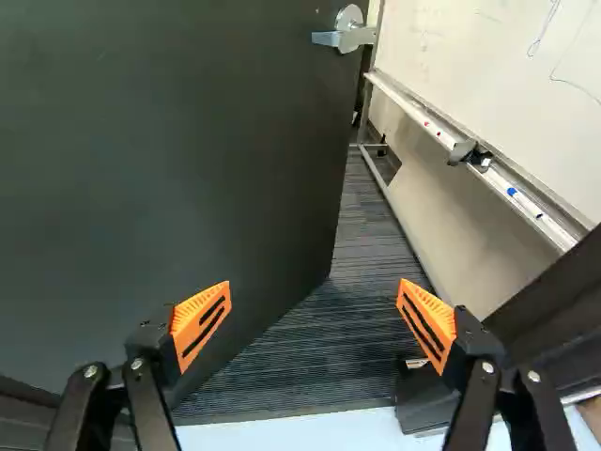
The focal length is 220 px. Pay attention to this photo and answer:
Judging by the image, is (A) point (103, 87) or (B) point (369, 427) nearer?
(A) point (103, 87)

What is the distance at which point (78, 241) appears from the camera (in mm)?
360

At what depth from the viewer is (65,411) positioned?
8.4 centimetres

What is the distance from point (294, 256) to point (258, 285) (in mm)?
170

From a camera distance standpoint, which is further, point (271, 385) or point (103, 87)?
point (271, 385)

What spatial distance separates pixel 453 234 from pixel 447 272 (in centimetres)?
19.1

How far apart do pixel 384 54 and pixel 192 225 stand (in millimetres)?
1754

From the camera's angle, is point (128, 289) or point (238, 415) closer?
point (128, 289)

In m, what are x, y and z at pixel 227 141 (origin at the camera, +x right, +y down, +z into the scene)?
(-0.162, -0.190, 0.450)

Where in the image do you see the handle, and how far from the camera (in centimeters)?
[352, 37], 43.7 centimeters

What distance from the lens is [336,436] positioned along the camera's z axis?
0.78 metres

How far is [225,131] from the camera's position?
43.6 centimetres

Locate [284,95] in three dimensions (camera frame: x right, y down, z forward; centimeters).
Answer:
(-5.2, -30.3, 48.1)

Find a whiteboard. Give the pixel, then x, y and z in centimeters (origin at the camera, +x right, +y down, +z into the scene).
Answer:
[497,55], at (59.6, -56.5, 67.9)

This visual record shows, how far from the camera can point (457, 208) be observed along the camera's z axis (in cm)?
107.3

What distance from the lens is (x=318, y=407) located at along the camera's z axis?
2.707ft

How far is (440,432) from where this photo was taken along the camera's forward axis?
77.9cm

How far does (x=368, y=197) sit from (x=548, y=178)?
1170 millimetres

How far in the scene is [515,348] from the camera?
34.9cm
